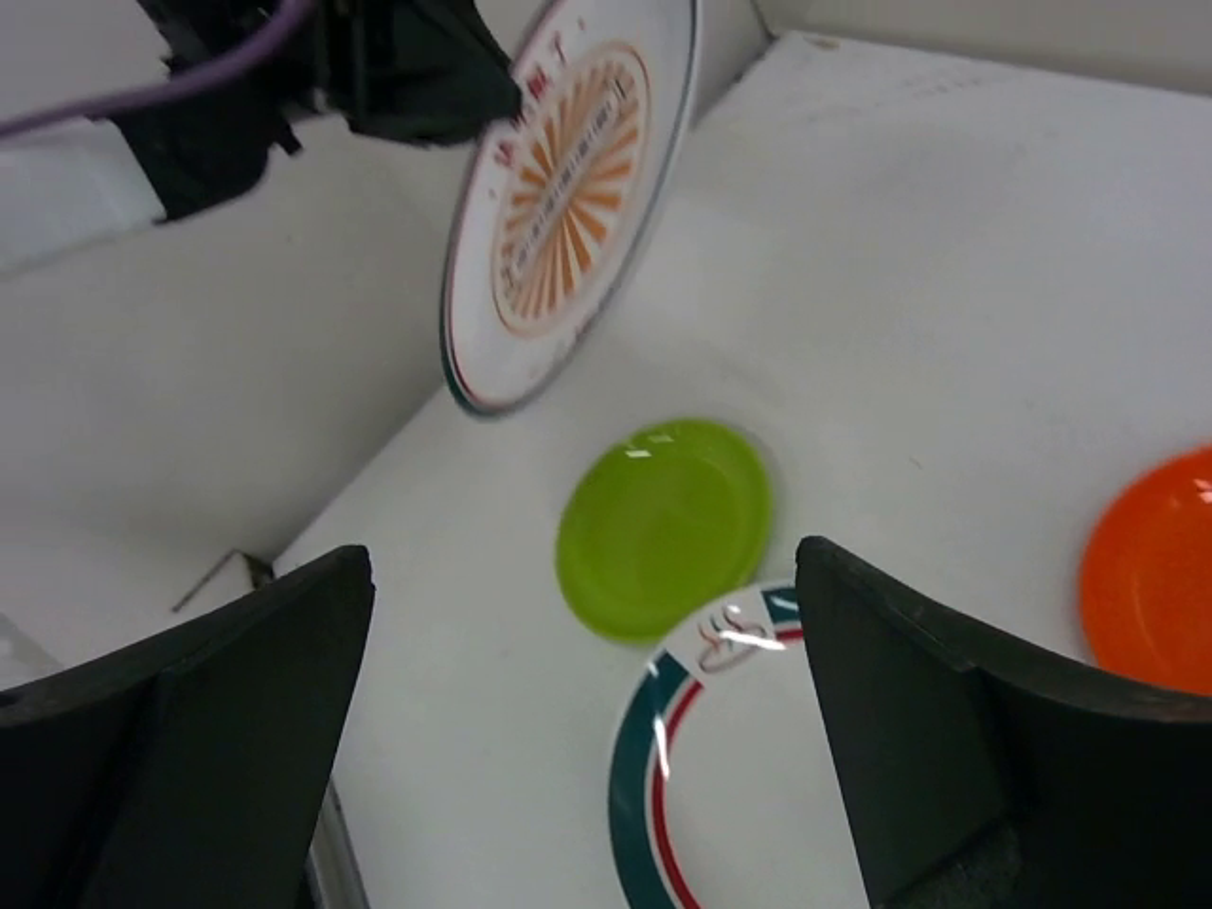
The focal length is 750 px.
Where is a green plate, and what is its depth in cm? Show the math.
Location: (667, 519)
Edges: (563, 588), (762, 463)
Apparent size = sqrt((762 - 563)**2 + (588 - 463)**2) = 235 px
Real size ~ 15.1 cm
Depth = focal length * real size / apparent size = 750 * 15.1 / 235 = 48.2 cm
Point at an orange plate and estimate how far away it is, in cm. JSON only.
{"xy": [1146, 563], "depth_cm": 32.3}
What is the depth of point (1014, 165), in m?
0.473
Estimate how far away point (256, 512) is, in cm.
73.0
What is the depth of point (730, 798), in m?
0.370
